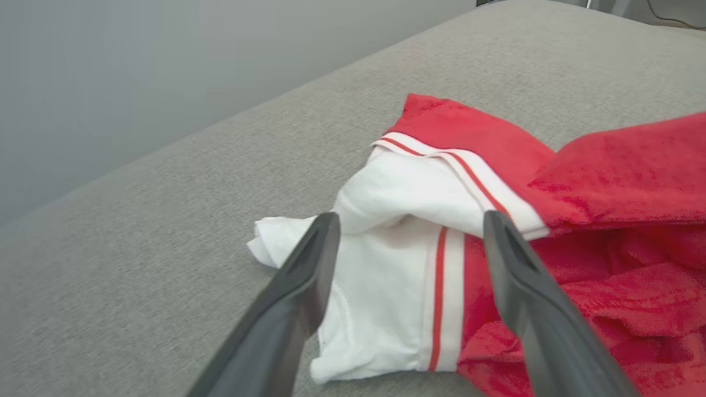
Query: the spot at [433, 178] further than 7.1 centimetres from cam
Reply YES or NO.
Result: YES
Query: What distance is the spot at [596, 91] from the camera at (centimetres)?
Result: 30.5 centimetres
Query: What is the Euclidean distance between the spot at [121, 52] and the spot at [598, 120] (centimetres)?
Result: 53.0 centimetres
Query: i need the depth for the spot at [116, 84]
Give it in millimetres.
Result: 488 millimetres
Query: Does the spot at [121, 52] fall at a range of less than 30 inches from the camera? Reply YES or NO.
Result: YES
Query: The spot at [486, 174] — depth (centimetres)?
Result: 16.4 centimetres
